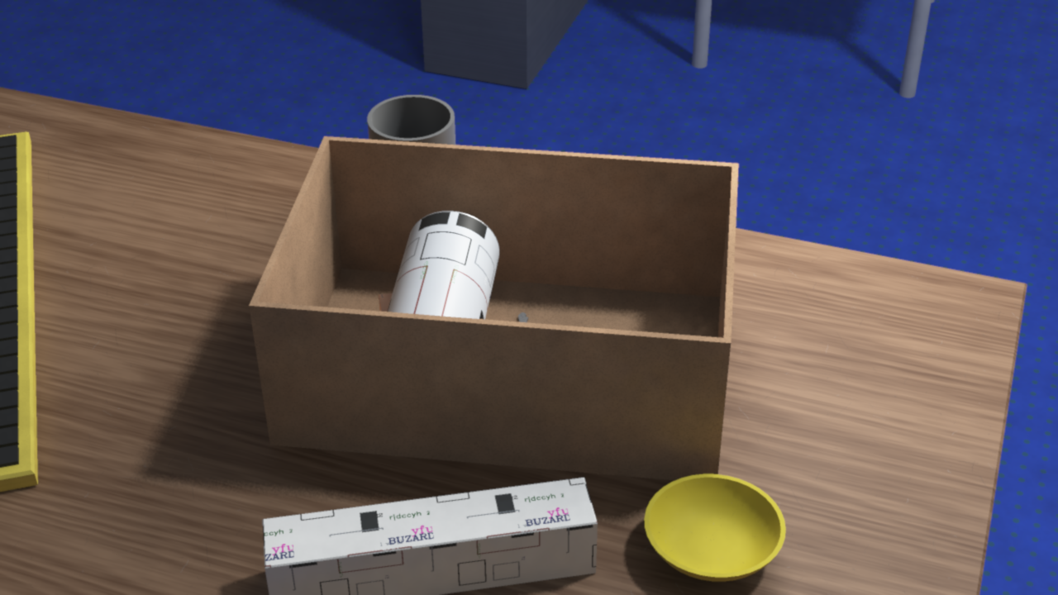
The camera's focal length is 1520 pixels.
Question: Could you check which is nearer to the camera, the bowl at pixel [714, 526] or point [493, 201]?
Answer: bowl at pixel [714, 526]

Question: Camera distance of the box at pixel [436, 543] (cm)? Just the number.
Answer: 89.4

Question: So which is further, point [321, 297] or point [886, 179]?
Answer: point [886, 179]

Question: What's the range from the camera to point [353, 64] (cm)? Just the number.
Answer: 283.1

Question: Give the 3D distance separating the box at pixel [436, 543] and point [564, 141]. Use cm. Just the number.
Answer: 177.3

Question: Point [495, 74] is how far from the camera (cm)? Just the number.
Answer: 275.3

